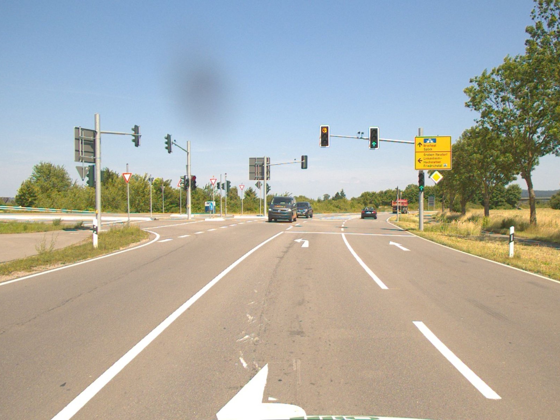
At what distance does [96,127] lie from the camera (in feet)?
103

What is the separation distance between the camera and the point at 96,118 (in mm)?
31383

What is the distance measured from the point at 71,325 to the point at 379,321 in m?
3.96

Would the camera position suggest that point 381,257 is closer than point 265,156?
Yes

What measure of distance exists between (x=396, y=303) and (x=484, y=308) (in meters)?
1.35

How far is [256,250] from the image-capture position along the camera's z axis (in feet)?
60.9

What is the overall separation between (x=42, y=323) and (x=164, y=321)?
150 cm

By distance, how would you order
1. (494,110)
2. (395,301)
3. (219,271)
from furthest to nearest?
1. (494,110)
2. (219,271)
3. (395,301)

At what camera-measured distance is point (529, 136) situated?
39213mm

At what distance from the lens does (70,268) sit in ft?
43.8

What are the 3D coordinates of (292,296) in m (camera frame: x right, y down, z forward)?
(0.21, 1.36, 9.39)

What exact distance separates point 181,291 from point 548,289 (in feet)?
22.8

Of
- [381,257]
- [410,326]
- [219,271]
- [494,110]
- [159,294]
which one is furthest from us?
[494,110]

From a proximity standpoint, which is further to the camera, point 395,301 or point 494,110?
point 494,110

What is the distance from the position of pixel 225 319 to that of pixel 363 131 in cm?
2919

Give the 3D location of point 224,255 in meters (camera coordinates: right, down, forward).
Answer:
(-1.63, 1.27, 16.59)

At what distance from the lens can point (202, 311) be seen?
8.12 metres

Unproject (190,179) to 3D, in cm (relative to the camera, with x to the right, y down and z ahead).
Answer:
(-722, -235, 4591)

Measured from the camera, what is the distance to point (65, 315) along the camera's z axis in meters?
7.76

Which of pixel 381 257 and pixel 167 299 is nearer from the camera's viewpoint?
pixel 167 299

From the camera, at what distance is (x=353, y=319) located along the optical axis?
7.59 m

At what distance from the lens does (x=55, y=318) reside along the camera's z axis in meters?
7.58

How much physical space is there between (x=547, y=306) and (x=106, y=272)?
29.2ft
